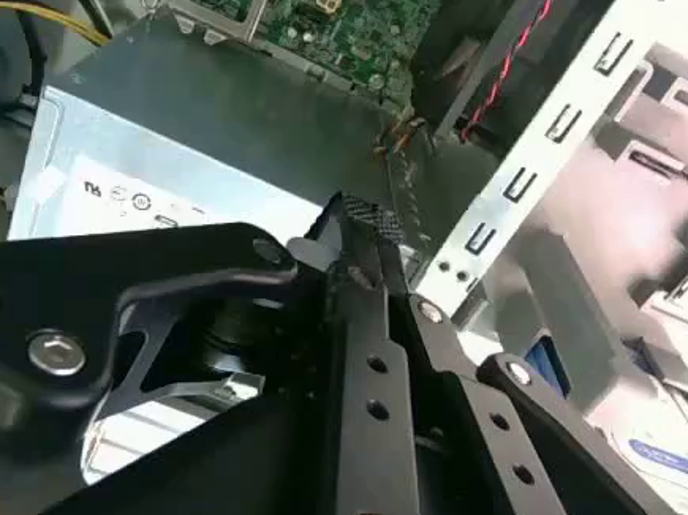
Point (193, 261) and point (294, 496): which of them is farther from the lens?
point (193, 261)
Depth to point (109, 496), please. In cm, please.
6.4
is point (282, 365) closer than 20 centimetres to the camera
Yes.
Quick one: how much further out is point (676, 473) than point (11, 345) in cm?
26.0
Compute the depth of point (310, 454) in camera coordinates. In cm, please.
8.1
